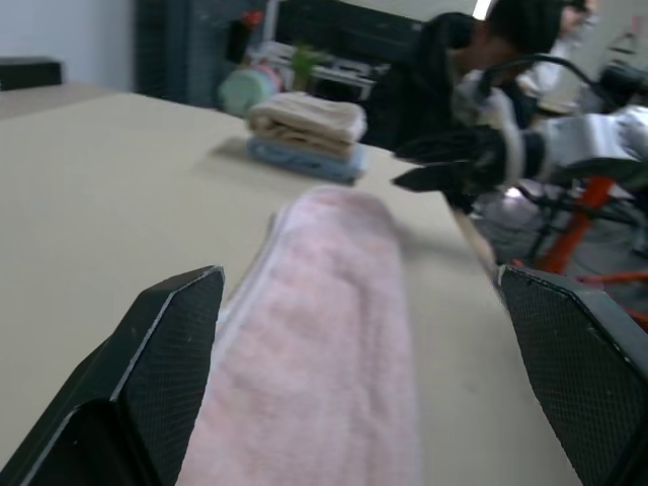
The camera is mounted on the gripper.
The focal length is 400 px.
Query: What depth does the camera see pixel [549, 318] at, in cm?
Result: About 8.0 cm.
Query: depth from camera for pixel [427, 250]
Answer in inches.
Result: Pixel [427, 250] sits about 16.3 in away.
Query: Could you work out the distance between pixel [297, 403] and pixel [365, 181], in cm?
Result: I'd say 42.6 cm.
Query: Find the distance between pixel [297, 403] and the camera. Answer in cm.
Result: About 19.9 cm from the camera.
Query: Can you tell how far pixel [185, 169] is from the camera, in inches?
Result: Close to 18.9 in.
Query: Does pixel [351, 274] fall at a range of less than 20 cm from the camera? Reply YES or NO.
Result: NO
